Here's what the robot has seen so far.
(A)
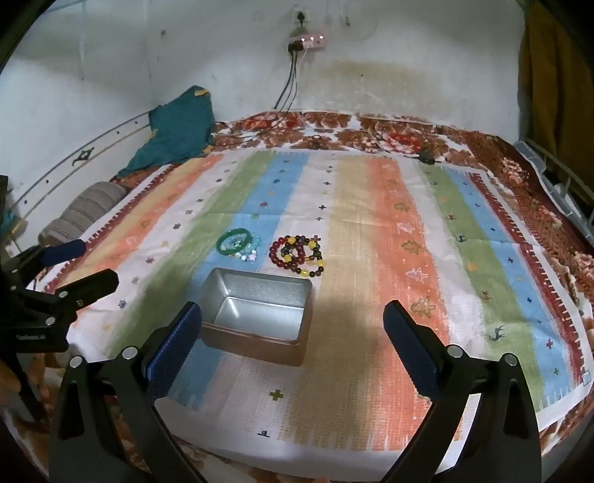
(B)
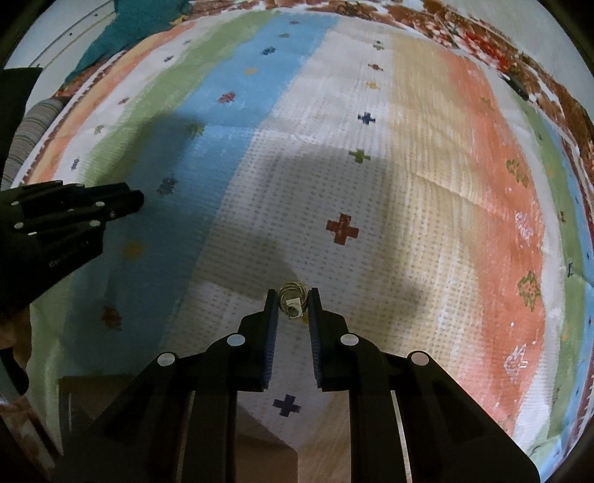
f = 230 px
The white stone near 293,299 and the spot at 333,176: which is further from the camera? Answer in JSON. {"result": "spot at 333,176"}
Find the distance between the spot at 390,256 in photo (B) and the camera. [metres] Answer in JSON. {"result_m": 0.134}
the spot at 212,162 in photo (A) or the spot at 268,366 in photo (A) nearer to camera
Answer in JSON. {"result": "spot at 268,366 in photo (A)"}
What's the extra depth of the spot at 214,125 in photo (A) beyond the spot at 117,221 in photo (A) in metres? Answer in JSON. {"result_m": 0.480}
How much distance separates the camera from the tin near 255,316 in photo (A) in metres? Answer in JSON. {"result_m": 0.315}
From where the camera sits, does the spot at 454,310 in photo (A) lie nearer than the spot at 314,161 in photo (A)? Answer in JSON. {"result": true}
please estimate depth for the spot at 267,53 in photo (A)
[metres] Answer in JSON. {"result_m": 0.797}
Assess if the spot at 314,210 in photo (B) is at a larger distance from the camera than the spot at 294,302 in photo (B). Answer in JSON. {"result": true}
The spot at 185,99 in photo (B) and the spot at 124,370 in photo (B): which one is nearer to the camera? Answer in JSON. {"result": "spot at 124,370 in photo (B)"}
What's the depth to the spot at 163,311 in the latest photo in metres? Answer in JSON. {"result_m": 0.129}
